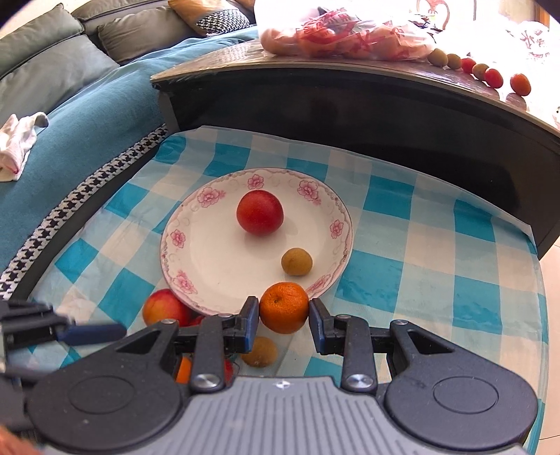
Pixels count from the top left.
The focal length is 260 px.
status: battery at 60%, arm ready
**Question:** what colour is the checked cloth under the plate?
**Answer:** It's blue and white.

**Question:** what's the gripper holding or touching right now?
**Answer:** It has a small round orange fruit between its fingertips.

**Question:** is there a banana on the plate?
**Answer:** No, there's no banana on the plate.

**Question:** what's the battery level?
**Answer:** The battery is at 60%.

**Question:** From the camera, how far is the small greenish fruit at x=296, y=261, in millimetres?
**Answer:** 224

